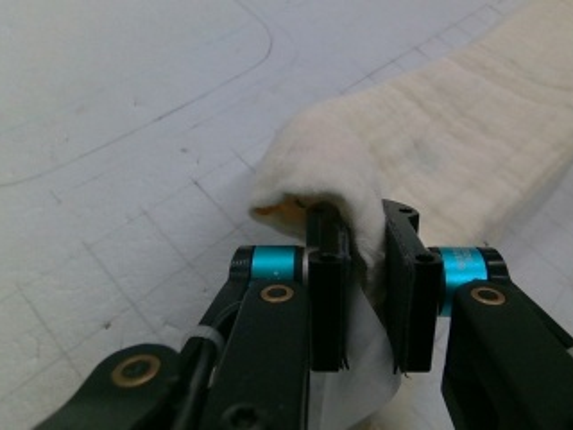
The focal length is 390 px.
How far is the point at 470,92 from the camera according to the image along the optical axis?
155 mm

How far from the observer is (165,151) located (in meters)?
0.15

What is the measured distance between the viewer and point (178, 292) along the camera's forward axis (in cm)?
12.2

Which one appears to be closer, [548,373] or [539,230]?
[548,373]

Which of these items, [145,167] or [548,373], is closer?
[548,373]

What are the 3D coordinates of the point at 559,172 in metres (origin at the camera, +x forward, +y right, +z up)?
(0.164, 0.123, 0.019)

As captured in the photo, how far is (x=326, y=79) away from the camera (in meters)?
0.18

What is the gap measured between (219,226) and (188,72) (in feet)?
0.25

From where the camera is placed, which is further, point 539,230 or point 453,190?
point 539,230

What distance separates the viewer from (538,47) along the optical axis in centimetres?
17.7

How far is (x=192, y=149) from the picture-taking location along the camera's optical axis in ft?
0.49

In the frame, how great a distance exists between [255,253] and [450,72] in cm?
12.8

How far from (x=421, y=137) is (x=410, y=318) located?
0.269ft

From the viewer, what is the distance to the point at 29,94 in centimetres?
15.6

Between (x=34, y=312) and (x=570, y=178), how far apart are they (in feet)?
0.68

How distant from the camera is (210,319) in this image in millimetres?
72

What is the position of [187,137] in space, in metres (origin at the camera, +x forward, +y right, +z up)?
(0.153, -0.038, 0.030)
